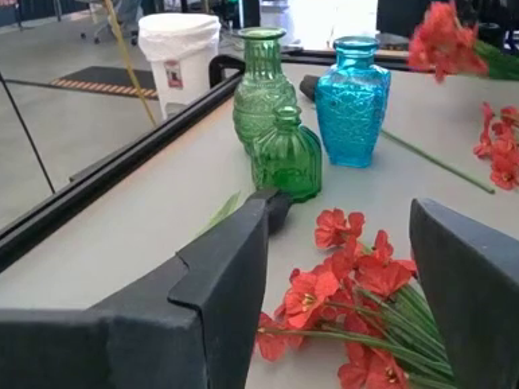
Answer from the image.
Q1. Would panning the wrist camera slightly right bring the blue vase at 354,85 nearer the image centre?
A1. yes

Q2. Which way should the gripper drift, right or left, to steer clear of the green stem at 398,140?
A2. left

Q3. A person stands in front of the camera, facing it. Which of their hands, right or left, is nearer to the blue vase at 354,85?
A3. left

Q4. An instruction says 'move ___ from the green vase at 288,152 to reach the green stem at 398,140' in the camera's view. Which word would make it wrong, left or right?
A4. left

